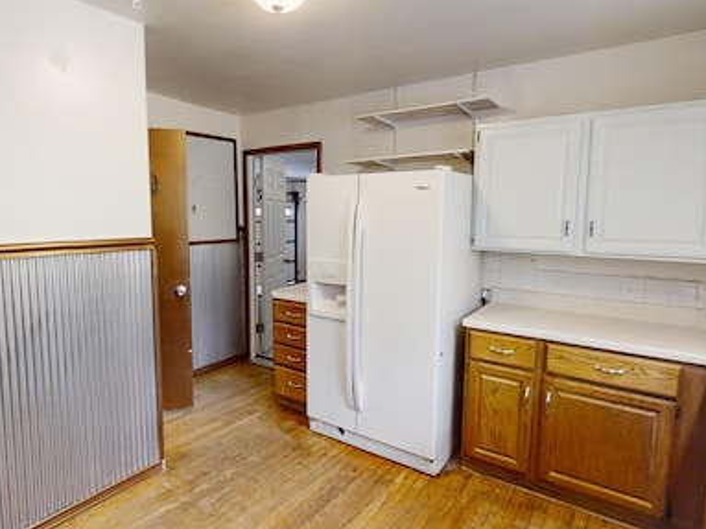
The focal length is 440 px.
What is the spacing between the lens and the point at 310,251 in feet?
9.44

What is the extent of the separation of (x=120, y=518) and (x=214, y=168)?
109 inches

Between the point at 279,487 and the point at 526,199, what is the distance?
2.06 m

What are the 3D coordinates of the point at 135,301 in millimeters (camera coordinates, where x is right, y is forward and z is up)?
(-1158, 2237, -194)

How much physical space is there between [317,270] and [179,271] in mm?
1029

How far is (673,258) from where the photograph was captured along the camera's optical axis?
2.28m

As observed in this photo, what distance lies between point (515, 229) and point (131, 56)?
88.4 inches

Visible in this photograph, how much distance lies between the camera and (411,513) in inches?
88.6

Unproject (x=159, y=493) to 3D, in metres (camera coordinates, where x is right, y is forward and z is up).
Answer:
(-1.02, 2.25, -1.19)

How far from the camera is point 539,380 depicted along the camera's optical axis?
2.33m

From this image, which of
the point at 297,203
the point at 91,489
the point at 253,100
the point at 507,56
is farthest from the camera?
the point at 297,203

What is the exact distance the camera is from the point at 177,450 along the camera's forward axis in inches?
104

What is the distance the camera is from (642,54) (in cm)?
252

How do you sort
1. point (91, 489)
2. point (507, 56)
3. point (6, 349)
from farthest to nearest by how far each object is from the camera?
1. point (507, 56)
2. point (91, 489)
3. point (6, 349)

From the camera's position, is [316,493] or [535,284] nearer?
[316,493]

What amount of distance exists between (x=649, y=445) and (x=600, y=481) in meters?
0.30

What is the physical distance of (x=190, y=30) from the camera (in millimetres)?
2194

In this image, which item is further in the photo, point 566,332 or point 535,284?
point 535,284

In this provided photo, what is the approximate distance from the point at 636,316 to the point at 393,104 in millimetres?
2052

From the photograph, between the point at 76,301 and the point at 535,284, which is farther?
the point at 535,284

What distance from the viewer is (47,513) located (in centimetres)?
192

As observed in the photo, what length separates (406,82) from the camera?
317 centimetres

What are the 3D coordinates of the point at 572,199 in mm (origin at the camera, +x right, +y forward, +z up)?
(1129, 2459, 342)
